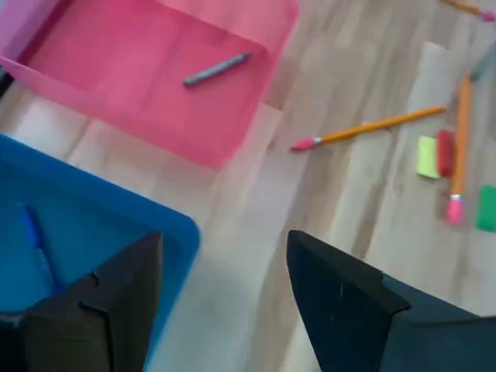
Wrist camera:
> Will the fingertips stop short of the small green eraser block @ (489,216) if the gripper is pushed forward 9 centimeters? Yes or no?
Yes
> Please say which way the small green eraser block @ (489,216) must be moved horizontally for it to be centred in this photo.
Left
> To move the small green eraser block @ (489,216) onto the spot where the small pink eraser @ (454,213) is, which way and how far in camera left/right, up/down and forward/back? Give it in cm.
4.2 centimeters left, 0.4 centimeters up, 0.6 centimeters back
